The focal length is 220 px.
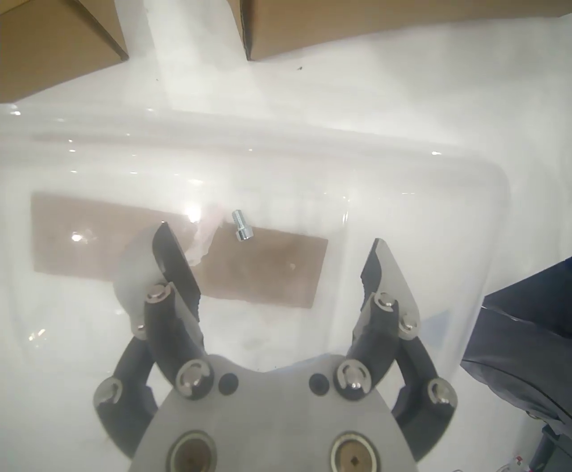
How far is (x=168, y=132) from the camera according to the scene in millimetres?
142

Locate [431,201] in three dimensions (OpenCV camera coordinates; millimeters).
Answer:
(131, -29, 178)

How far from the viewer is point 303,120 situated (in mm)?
151

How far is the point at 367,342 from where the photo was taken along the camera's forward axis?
69 mm

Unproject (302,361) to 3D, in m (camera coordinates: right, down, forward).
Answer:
(0.023, 0.114, 0.192)

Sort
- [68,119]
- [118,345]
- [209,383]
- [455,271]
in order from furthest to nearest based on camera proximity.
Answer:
[455,271]
[118,345]
[68,119]
[209,383]

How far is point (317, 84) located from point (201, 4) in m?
0.091

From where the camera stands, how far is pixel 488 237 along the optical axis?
19.4cm

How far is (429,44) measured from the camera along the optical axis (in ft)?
0.495

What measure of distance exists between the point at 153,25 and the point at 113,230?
0.139 m

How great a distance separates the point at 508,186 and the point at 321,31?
21.6 centimetres

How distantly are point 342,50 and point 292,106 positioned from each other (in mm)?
53

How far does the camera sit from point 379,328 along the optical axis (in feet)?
0.239

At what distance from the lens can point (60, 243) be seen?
0.482 feet

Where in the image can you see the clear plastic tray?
[488, 187]

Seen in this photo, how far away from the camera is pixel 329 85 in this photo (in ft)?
0.487

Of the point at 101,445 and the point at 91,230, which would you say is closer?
the point at 91,230

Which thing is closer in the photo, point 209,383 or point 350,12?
point 209,383
